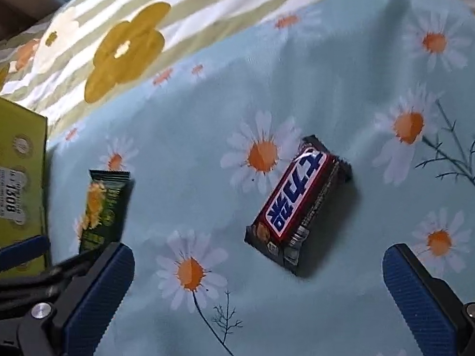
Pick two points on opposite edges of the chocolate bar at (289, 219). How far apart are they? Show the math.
Physical size ≈ 6.8 cm
Opposite edges: (266, 256), (332, 153)
Size in pixels = √((332 - 266)² + (256 - 153)²) = 122 px
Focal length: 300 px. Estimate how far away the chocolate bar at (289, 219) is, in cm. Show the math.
Distance = focal length × physical size / size in pixels = 300 × 6.8 / 122 = 16.7 cm
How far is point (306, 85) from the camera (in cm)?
19.3
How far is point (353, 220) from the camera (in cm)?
15.4
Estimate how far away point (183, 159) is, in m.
0.212
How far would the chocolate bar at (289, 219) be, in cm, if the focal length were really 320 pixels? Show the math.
Distance = focal length × physical size / size in pixels = 320 × 6.8 / 122 = 17.8 cm
